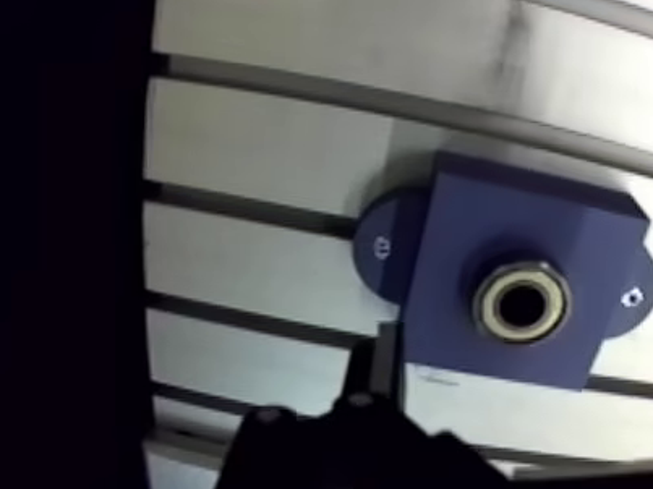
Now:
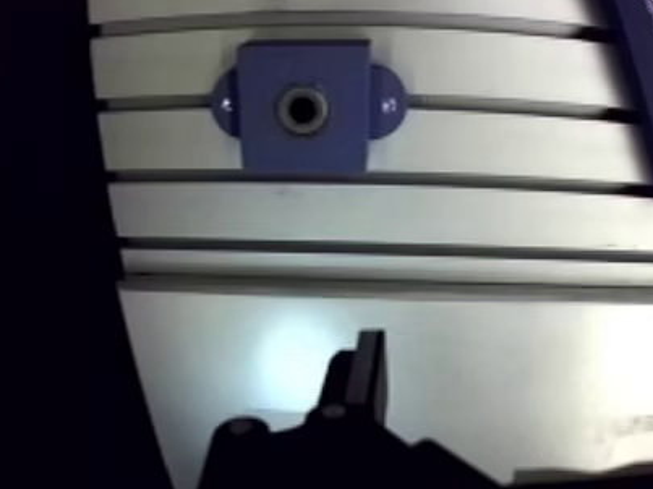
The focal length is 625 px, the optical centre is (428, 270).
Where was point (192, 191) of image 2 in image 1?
[284, 349]
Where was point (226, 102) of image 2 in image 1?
[380, 243]
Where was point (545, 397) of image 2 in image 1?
out of view
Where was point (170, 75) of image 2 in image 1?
[286, 172]
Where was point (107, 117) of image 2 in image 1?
[160, 210]
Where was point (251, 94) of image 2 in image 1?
[438, 249]
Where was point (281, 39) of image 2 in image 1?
[491, 160]
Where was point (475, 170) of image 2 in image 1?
out of view
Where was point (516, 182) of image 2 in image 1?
out of view
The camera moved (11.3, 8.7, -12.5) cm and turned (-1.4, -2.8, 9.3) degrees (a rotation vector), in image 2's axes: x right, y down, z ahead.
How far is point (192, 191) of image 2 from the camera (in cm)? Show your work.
Match in image 1: (284, 349)
Lens distortion: too large to triangulate
Depth by eye: about 38.7 cm
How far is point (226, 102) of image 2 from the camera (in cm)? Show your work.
Match in image 1: (380, 243)
Lens distortion: too large to triangulate
Depth by eye: about 34.8 cm
